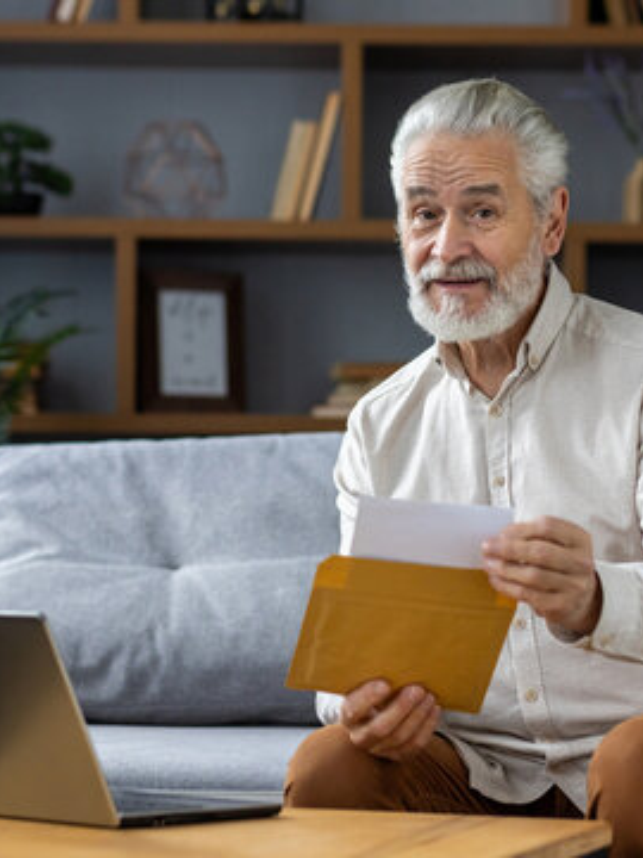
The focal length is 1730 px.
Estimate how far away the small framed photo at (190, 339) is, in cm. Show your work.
Edge pixels: (190, 270), (190, 411)
Physical span ≈ 32.0 cm
Span in pixels = 411 − 270 = 141 px
Depth = focal length × physical span / span in pixels = 1730 × 32.0 / 141 = 392.6 cm
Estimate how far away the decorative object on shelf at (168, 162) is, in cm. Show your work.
Edge pixels: (122, 174), (227, 174)
Physical span ≈ 23.8 cm
Span in pixels = 227 − 122 = 105 px
Depth = focal length × physical span / span in pixels = 1730 × 23.8 / 105 = 392.1 cm
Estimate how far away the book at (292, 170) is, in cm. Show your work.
Edge pixels: (305, 119), (281, 222)
Physical span ≈ 23.5 cm
Span in pixels = √((305 − 281)² + (222 − 119)²) = 106 px
Depth = focal length × physical span / span in pixels = 1730 × 23.5 / 106 = 383.5 cm
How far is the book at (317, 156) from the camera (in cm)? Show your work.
Edge pixels: (337, 90), (303, 223)
Physical span ≈ 30.3 cm
Span in pixels = √((337 − 303)² + (223 − 90)²) = 137 px
Depth = focal length × physical span / span in pixels = 1730 × 30.3 / 137 = 382.6 cm
